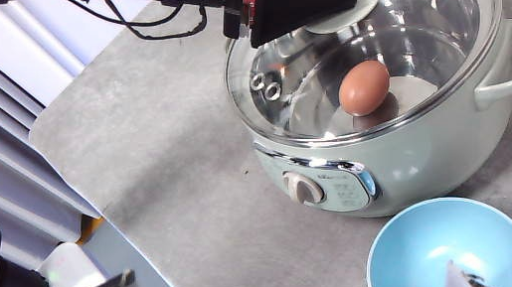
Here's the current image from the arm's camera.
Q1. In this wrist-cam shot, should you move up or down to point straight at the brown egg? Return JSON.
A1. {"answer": "up"}

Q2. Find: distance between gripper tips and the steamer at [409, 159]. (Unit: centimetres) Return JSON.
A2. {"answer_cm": 23.4}

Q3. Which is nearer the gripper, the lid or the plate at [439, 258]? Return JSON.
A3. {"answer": "plate"}

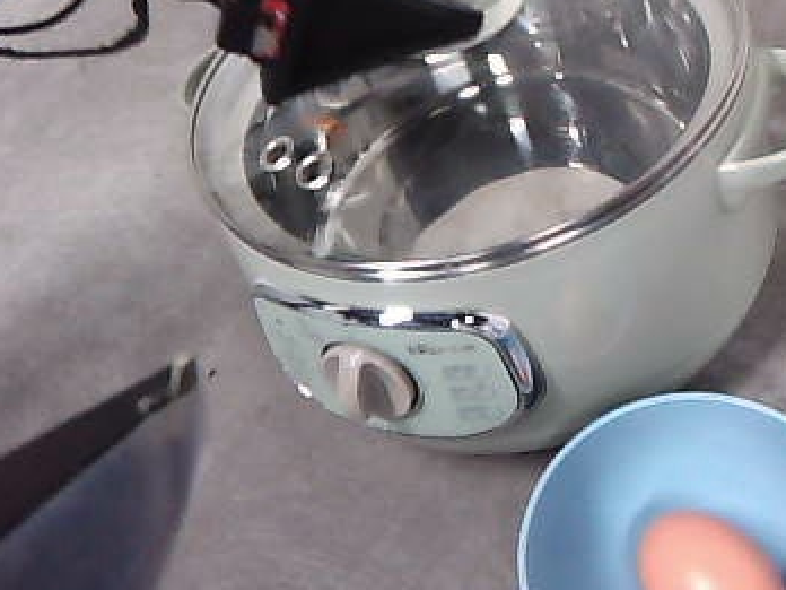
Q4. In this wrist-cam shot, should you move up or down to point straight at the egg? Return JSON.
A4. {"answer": "down"}

